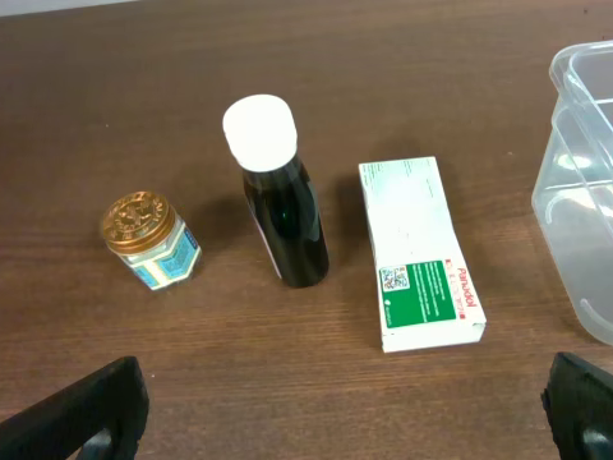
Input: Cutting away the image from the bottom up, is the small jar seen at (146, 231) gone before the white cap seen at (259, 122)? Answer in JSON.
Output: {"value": "yes"}
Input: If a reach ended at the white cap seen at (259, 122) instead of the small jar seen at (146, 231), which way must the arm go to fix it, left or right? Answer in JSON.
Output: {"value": "left"}
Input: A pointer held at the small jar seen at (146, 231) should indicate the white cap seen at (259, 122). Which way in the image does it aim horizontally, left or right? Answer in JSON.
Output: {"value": "right"}
